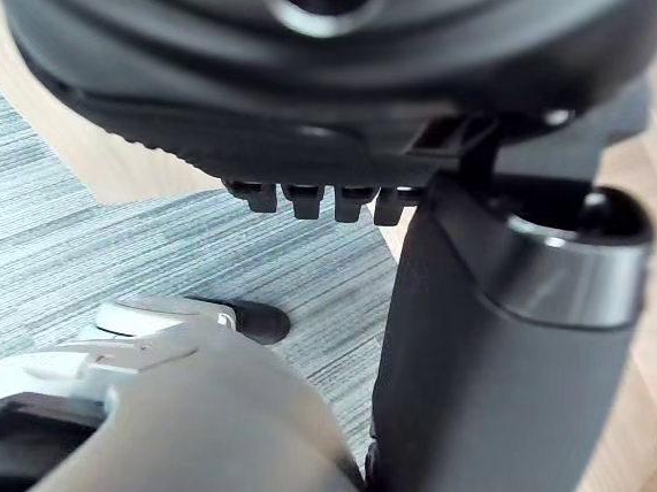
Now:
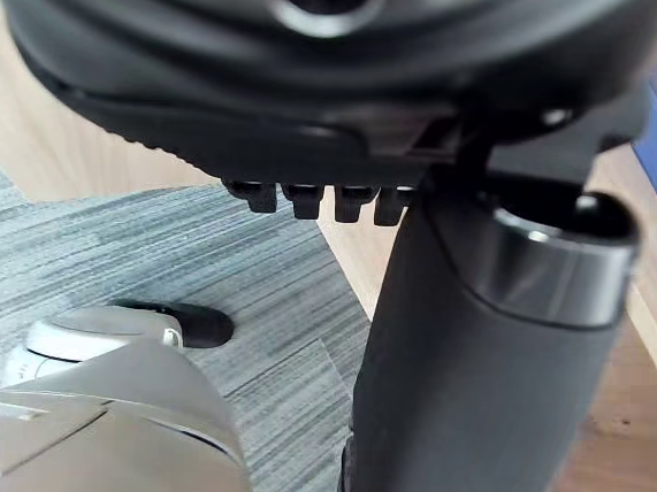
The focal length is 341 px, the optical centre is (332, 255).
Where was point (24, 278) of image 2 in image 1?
[101, 276]
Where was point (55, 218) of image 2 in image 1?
[127, 218]
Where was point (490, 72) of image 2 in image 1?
on the gripper
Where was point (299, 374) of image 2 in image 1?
[354, 372]
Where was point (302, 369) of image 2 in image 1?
[357, 368]
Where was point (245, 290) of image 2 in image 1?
[302, 287]
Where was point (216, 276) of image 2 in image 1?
[274, 274]
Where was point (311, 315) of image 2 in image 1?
[366, 314]
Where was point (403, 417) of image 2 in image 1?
on the gripper
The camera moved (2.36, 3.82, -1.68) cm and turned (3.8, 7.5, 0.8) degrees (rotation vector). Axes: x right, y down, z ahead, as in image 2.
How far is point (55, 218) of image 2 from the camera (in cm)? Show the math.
Same point in image 1: (127, 218)
Lens distortion: small
Corrected for the turn = (127, 218) rotated by (-3.8, -7.5, -0.8) degrees = (62, 242)
Shift in y = 242 - 218 = 24 px
Pixels from centre = 242 - 255 = -13 px
Depth = (focal length * move down - pixels from centre * move ahead) / shift = (341 * 3.82 - (-13) * (-1.68)) / 24 = (1302.62 - 21.84) / 24 = 1280.78 / 24 = 53.4 cm
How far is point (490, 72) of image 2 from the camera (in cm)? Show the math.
Same point in image 1: it moves with the camera, so can't triangulate
Estimated depth ~ 4.0 cm
